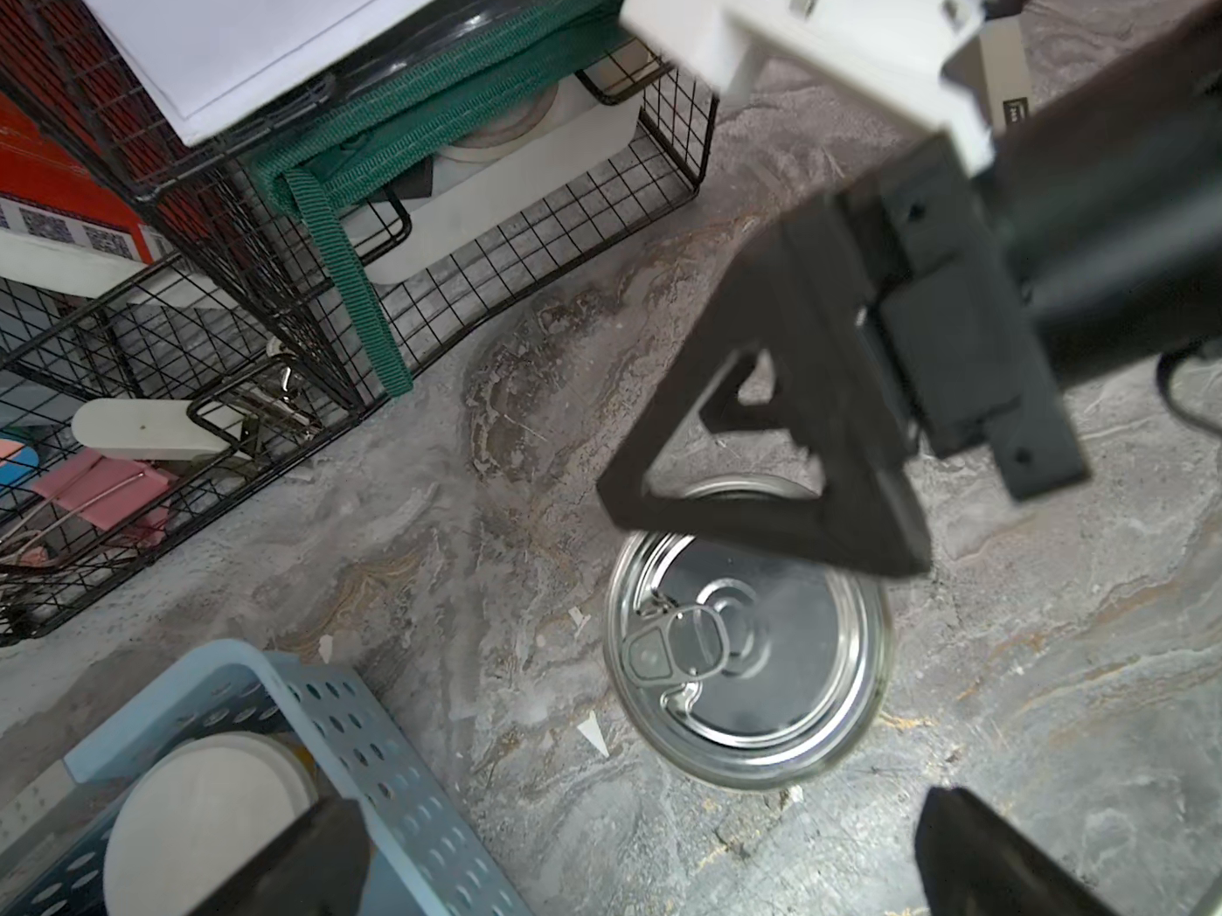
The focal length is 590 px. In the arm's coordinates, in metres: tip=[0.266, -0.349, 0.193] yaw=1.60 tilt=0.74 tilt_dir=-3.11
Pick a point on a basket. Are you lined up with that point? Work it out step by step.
Basket: pixel (439, 891)
Where the gripper would land if it went straight down: (641, 711)
Error right in the image ≈ -0.063 m
Error up in the image ≈ -0.044 m
Image right, in the arm's axes = (cos(yaw), sin(yaw)) = (cos(1.60), sin(1.60)) = (-0.029, 1.000)
Image up, in the arm's axes = (-sin(yaw), cos(yaw)) = (-1.000, -0.029)
Move = error right × image right + error up × image up = -0.063 × (-0.029, 1.000) + (-0.044) × (-1.000, -0.029) = (0.046, -0.062) m
Target = tip + move = (0.266, -0.349) + (0.046, -0.062) = (0.312, -0.411) m
Distance to move = √(0.046² + (-0.062)²) = 0.077 m
Lined up (within 0.02 m)? 0.077 ≥ 0.02, so no
